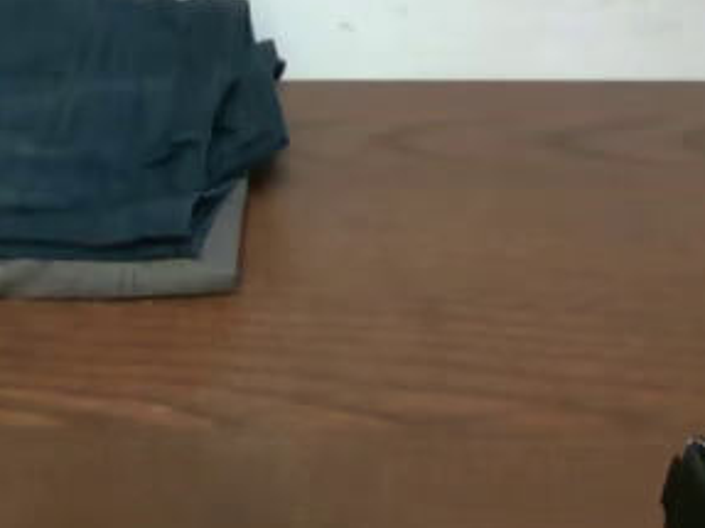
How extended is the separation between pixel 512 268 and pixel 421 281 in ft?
0.160

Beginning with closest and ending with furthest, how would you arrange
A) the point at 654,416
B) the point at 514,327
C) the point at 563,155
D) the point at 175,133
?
the point at 654,416, the point at 514,327, the point at 175,133, the point at 563,155

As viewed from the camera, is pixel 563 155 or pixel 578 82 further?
pixel 578 82

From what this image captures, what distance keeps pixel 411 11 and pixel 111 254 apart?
31.4cm

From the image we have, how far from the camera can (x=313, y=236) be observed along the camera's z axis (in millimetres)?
435

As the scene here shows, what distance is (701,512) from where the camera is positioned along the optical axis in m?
0.095

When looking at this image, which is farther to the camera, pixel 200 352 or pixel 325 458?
pixel 200 352

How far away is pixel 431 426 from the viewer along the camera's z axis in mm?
329

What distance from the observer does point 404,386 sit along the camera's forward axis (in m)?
0.346

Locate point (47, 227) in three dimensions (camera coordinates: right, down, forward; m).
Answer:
(-0.146, -0.018, 0.371)

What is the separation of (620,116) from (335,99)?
0.202 meters

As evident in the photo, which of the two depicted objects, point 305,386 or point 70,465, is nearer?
point 70,465

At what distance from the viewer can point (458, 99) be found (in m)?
0.586

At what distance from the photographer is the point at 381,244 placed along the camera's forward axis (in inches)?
16.98

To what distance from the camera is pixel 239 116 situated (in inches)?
17.55

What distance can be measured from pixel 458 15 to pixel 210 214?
0.287 m

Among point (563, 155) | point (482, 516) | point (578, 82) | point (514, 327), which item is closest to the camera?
point (482, 516)

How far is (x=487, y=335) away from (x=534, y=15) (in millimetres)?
311

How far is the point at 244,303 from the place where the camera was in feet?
1.266

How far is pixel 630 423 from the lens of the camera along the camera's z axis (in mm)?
336

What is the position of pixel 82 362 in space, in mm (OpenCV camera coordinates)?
(-120, 43, 350)

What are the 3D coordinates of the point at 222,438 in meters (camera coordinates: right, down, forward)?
(-0.052, 0.068, 0.319)

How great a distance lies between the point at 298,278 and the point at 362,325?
0.046 meters
